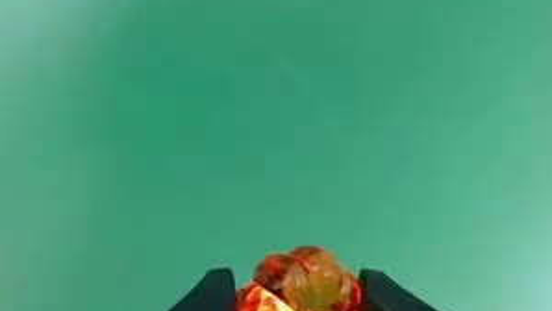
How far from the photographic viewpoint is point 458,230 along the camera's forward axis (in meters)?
0.158

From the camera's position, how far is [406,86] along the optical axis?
14.8 centimetres

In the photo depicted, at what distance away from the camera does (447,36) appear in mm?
146

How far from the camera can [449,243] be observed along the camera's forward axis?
158 mm

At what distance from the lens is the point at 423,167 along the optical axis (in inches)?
5.98

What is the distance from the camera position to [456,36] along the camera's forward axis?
0.146 m

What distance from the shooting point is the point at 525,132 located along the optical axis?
156 millimetres

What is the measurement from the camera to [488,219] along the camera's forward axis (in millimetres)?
159

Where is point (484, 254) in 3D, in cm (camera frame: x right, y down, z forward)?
(5.5, 2.7, 16.2)

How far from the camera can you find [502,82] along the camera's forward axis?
5.96 inches
